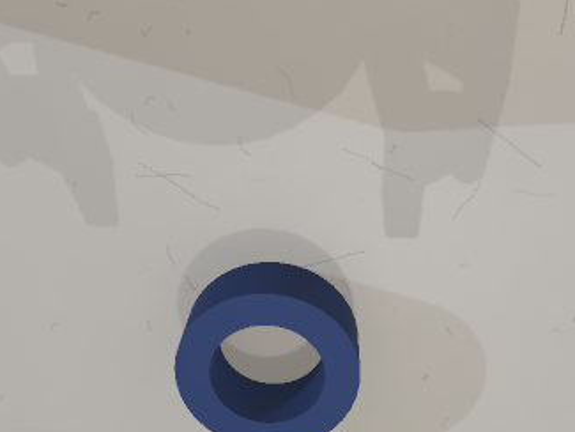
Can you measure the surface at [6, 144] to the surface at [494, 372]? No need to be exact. around 6 inches
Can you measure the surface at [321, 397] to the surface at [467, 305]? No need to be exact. around 2 inches
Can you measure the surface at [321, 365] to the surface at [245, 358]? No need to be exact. around 1 inch
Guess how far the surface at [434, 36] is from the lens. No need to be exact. around 7 inches
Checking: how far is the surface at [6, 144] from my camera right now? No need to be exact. around 8 inches
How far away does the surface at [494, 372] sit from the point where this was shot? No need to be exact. around 9 inches
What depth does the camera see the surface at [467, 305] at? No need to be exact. around 8 inches
